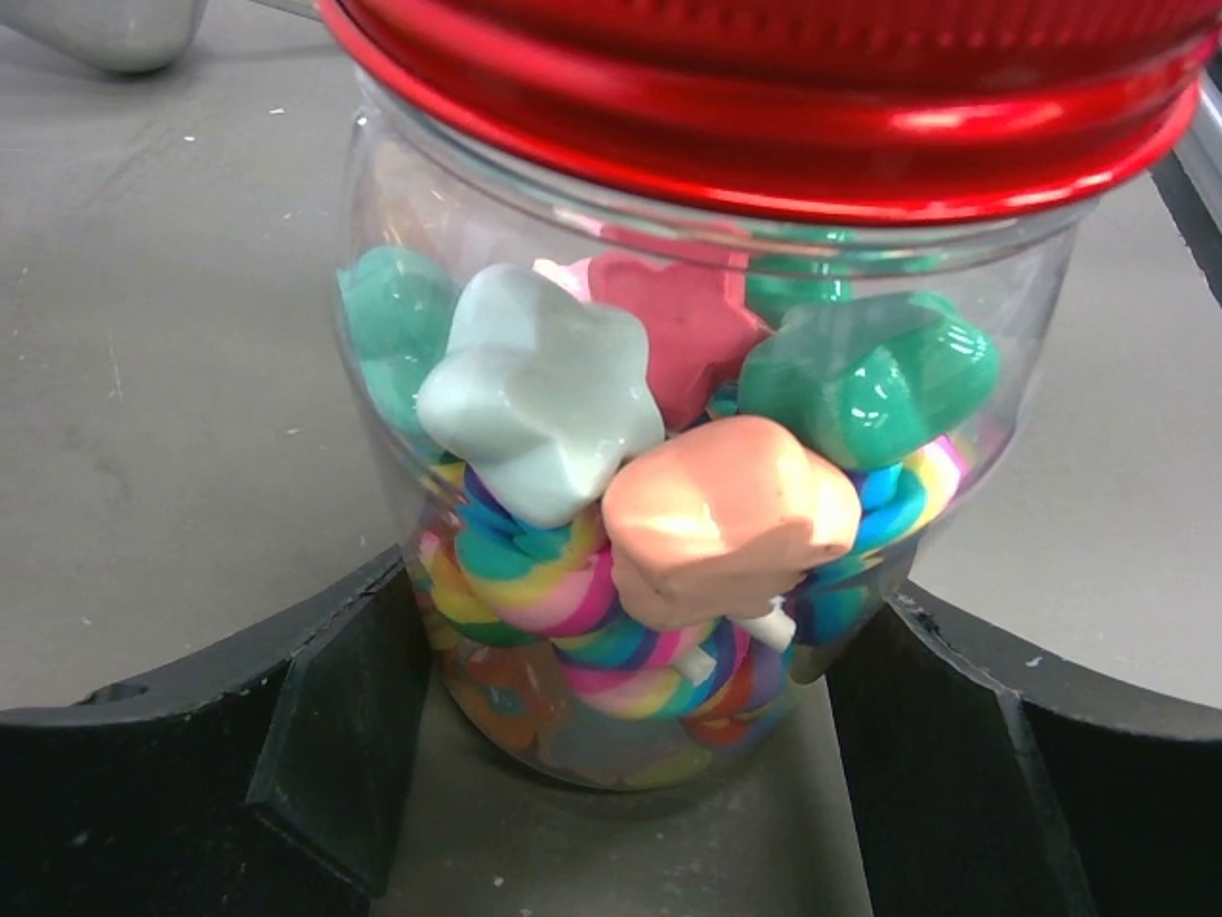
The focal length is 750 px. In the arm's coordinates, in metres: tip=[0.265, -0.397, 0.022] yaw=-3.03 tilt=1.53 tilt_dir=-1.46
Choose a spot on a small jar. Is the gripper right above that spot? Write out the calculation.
Small jar: pixel (676, 421)
Spot straight below the gripper: (622, 579)
Offset right in the picture ≈ 0.000 m
Offset up in the picture ≈ -0.033 m, ignoring height (the point only appears above the landing spot because of the viewpoint)
Picture right, in the arm's axes = (cos(yaw), sin(yaw)) = (cos(-3.03), sin(-3.03)) = (-0.994, -0.111)
Picture up, in the arm's axes = (-sin(yaw), cos(yaw)) = (0.111, -0.994)
Move = offset right × picture right + offset up × picture up = 0.000 × (-0.994, -0.111) + (-0.033) × (0.111, -0.994) = (-0.004, 0.033) m
Goal = tip + move = (0.265, -0.397) + (-0.004, 0.033) = (0.261, -0.364) m
Distance to move = √((-0.004)² + 0.033²) = 0.033 m
Lined up (within 0.02 m)? 0.033 ≥ 0.02, so no
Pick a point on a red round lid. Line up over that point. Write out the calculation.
Red round lid: pixel (783, 109)
Spot straight below the gripper: (622, 579)
Offset right in the picture ≈ 0.004 m
Offset up in the picture ≈ -0.030 m, ignoring height (the point only appears above the landing spot because of the viewpoint)
Picture right, in the arm's axes = (cos(yaw), sin(yaw)) = (cos(-3.03), sin(-3.03)) = (-0.994, -0.111)
Picture up, in the arm's axes = (-sin(yaw), cos(yaw)) = (0.111, -0.994)
Move = offset right × picture right + offset up × picture up = 0.004 × (-0.994, -0.111) + (-0.030) × (0.111, -0.994) = (-0.007, 0.029) m
Goal = tip + move = (0.265, -0.397) + (-0.007, 0.029) = (0.258, -0.368) m
Distance to move = √((-0.007)² + 0.029²) = 0.030 m
Already lined up (within 0.02 m)? 0.030 ≥ 0.02, so no
